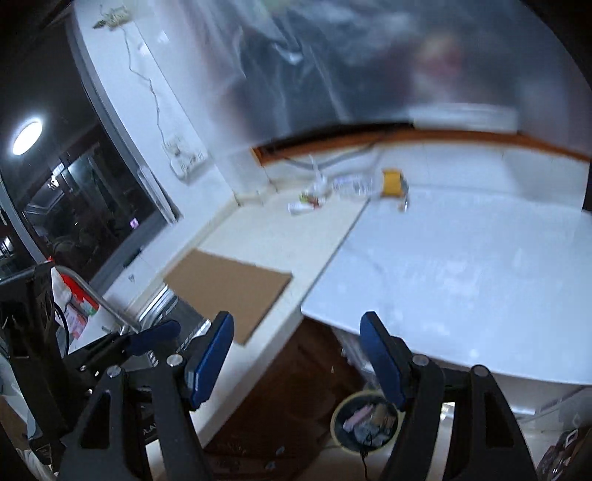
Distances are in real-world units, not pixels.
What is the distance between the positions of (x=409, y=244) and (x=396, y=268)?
5.7 cm

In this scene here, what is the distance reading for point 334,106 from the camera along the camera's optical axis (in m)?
0.402

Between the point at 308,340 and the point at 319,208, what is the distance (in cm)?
32.6

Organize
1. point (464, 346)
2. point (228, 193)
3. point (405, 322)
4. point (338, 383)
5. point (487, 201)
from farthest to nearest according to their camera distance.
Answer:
point (228, 193) → point (338, 383) → point (487, 201) → point (405, 322) → point (464, 346)

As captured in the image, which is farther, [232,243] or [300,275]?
[232,243]

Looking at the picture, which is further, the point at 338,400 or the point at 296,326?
the point at 338,400

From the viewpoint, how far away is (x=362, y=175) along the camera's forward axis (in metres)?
0.546

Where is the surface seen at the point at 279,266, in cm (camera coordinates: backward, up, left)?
(-47.2, -2.6, 3.9)

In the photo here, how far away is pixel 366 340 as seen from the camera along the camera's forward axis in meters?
0.104

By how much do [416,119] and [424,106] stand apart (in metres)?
0.032

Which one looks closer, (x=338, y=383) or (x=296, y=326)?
(x=296, y=326)

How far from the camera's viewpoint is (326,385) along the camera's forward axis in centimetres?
56.0

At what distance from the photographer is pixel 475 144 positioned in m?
0.305

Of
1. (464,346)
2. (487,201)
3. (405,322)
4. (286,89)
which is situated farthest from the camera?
(286,89)

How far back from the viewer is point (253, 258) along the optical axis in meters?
0.535

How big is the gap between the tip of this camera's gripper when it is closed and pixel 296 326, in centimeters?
29.6

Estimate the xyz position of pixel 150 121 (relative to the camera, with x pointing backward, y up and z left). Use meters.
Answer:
(-0.547, 0.449, 0.498)

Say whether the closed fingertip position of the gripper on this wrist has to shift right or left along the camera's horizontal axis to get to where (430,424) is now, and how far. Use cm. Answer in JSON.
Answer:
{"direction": "right", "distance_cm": 3.7}

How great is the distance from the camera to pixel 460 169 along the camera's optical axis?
0.366 metres

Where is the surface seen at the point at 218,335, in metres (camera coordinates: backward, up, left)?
(-0.093, -0.036, 0.036)

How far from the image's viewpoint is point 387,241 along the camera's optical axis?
39.6 centimetres

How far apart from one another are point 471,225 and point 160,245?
858 mm

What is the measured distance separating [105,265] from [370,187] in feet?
2.983

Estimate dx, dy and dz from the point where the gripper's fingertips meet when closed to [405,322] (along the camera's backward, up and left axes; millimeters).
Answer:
(-142, -55, -144)

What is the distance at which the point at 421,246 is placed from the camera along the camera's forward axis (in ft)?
1.143

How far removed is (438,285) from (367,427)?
0.665 m

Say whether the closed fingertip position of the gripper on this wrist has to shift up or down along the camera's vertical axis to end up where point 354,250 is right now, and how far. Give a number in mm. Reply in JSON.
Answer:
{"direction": "up", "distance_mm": 44}
